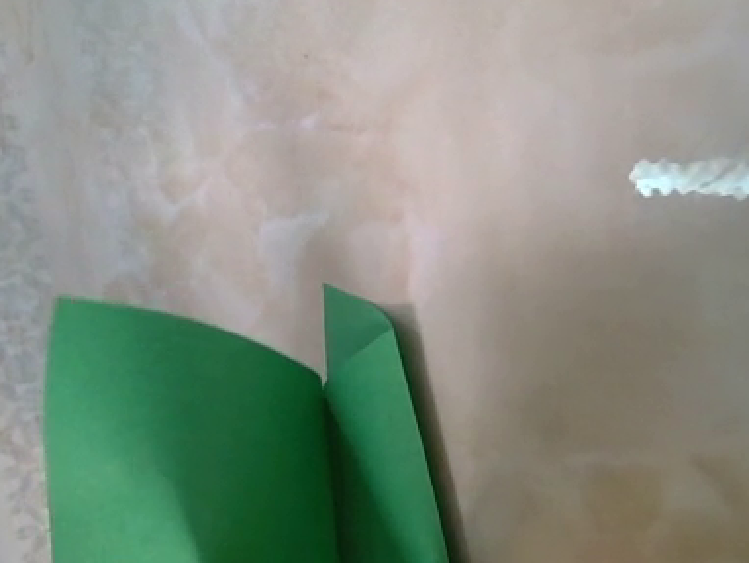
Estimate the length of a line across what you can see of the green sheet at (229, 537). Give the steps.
Actual size ≈ 4.6 cm
Edge pixels: (53, 545), (441, 528)
Apparent size = sqrt((441 - 53)^2 + (545 - 528)^2) = 388 px
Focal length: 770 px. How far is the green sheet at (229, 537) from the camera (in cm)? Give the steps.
Distance from the camera = focal length * actual size / apparent size = 770 * 4.6 / 388 = 9.1 cm
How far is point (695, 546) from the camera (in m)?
0.07
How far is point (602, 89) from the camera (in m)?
0.06
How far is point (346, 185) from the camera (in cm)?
9.6
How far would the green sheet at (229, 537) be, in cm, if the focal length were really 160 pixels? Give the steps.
Distance from the camera = focal length * actual size / apparent size = 160 * 4.6 / 388 = 1.9 cm
